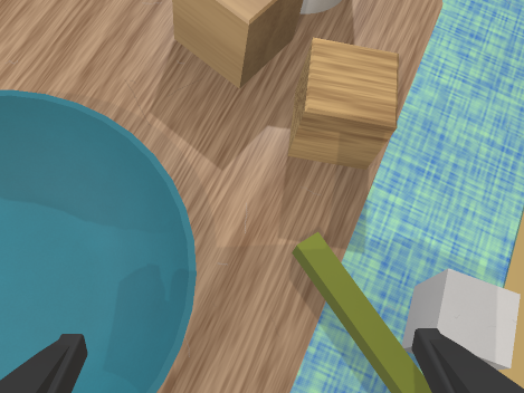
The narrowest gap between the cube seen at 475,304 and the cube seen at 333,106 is 6.6 cm.
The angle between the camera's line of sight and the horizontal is 64 deg.
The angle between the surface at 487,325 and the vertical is 90 deg.
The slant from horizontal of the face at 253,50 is 90 deg.
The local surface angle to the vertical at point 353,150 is 0 deg.
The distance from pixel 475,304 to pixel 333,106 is 10.6 cm.
